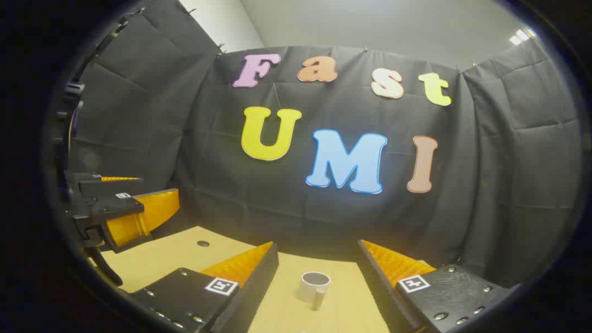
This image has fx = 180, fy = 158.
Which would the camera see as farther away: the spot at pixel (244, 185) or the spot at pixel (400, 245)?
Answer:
The spot at pixel (244, 185).
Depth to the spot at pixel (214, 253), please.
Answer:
Approximately 21.6 in.
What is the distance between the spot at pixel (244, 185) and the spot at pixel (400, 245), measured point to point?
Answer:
Approximately 33.9 in.
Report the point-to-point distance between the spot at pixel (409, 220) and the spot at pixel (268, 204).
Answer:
Approximately 27.1 in.
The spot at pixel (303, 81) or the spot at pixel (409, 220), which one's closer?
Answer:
The spot at pixel (409, 220).
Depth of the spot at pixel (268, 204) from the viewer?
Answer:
Approximately 34.2 in.
